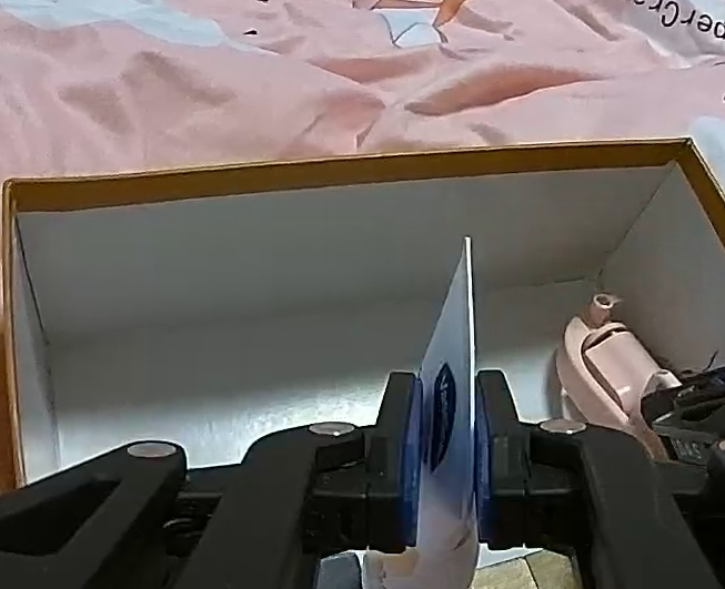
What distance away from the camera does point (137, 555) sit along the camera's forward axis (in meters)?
0.082

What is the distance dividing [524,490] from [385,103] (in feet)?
1.421

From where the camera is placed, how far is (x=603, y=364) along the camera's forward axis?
1.249 feet

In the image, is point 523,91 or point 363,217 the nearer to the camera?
point 363,217

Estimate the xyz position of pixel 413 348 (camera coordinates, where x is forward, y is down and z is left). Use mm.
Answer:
(402, 27, -25)

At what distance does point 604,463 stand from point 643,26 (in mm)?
710

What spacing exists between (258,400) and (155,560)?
28.6 cm

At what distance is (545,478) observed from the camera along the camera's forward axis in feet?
0.339

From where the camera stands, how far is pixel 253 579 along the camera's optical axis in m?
0.073

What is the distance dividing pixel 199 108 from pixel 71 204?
17.6 centimetres

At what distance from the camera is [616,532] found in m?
0.078

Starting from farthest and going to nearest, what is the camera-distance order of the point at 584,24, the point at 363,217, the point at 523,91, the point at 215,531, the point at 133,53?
the point at 584,24, the point at 523,91, the point at 133,53, the point at 363,217, the point at 215,531

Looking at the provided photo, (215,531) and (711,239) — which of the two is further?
(711,239)

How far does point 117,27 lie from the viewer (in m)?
0.442

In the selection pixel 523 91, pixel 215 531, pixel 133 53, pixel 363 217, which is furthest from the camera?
pixel 523 91

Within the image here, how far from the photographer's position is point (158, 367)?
37.0 centimetres

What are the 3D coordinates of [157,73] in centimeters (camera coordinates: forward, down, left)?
(43.8, -12.0, 11.6)

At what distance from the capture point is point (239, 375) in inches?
14.81

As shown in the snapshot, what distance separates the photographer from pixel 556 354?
40.3 centimetres

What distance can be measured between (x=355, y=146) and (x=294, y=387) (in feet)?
0.572

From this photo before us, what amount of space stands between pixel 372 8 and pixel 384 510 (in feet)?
1.980

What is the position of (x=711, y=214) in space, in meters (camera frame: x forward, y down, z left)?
(0.347, -0.034, -0.157)

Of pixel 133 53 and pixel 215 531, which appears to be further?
pixel 133 53
